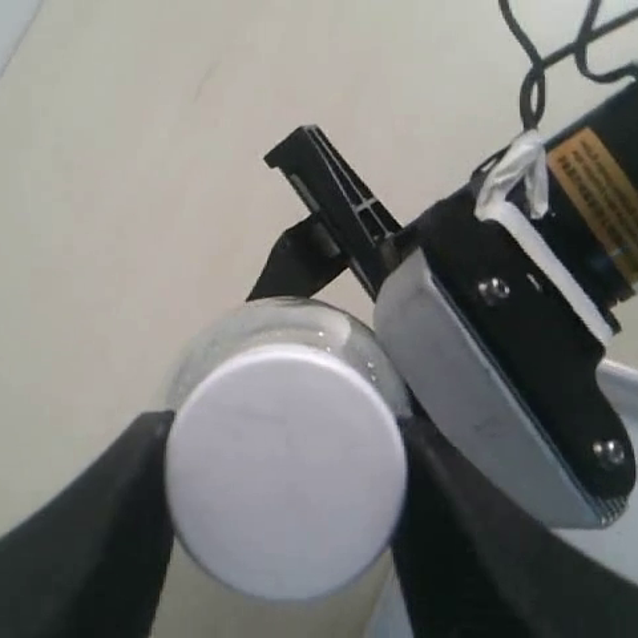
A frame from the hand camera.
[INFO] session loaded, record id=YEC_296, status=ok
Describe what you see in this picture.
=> Seen from above, a round white lid on a clear container is between two blurry dark gripper fingers, with a black and silver mechanical device and a black wire next to it on a pale surface.
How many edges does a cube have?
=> Twelve edges
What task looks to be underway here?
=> The gripper seems to be grasping or positioning a clear container with a white lid next to a mechanical device.
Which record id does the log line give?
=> The log line gives the record id YEC_296.
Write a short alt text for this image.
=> A clear container with a round white lid sits between dark gripper fingers, beside a black and silver device with a cable.
